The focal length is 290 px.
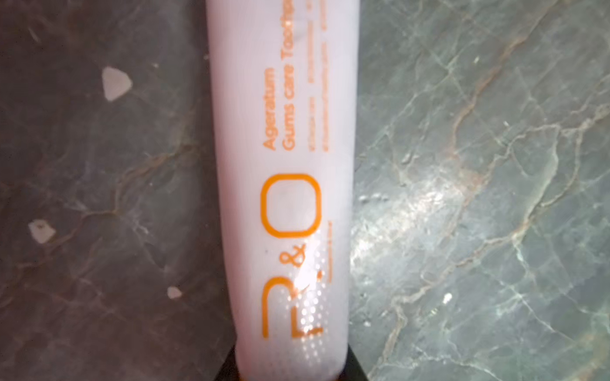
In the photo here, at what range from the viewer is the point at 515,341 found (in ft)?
0.382

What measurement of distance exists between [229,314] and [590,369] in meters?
0.144

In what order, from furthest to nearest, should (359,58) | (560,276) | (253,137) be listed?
1. (560,276)
2. (359,58)
3. (253,137)

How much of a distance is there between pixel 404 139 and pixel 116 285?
0.342ft

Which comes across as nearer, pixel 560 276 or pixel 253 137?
pixel 253 137

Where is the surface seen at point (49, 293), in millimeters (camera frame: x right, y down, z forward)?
(-82, 31, 90)

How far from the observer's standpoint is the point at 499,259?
11.0cm

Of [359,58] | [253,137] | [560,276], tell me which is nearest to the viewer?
[253,137]

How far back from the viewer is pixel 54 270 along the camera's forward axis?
0.292 ft

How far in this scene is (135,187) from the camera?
8.9 centimetres

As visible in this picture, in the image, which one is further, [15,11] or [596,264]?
[596,264]

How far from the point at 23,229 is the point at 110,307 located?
34 millimetres

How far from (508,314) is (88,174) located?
0.501 ft

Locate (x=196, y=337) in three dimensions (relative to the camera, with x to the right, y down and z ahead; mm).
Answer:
(-37, 47, 98)

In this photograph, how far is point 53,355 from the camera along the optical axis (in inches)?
3.64

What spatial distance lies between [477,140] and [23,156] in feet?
0.471

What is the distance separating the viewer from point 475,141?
103 millimetres

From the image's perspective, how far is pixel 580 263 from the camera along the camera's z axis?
0.115 m

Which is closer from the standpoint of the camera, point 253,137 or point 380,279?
point 253,137

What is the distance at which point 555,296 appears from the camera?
0.116 metres

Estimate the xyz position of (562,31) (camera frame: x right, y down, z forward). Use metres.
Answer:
(0.085, -0.050, 0.101)

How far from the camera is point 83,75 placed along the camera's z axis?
0.082 meters

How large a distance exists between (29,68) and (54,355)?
0.085m
